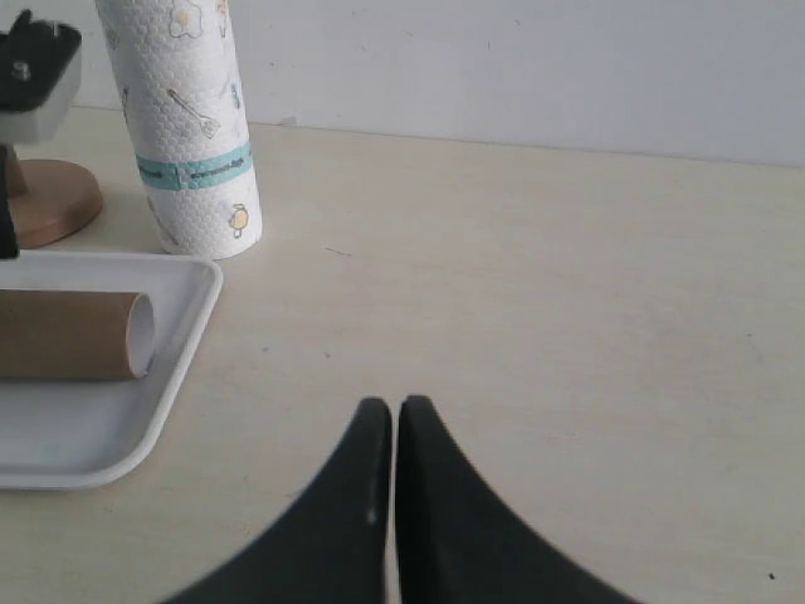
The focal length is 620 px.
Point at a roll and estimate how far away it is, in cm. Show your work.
Position in the image: (189, 125)
Opposite edges: (130, 136), (244, 108)
Span in pixels = sqrt((244 - 130)^2 + (136 - 108)^2) = 117 px
Physical span ≈ 7.7 cm
Distance from the camera = focal length * physical span / span in pixels = 620 * 7.7 / 117 = 40.8 cm
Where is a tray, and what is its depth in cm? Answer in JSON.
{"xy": [77, 427], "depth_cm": 33.5}
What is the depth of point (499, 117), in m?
0.633
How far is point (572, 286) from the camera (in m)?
0.451
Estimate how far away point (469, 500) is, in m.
0.081
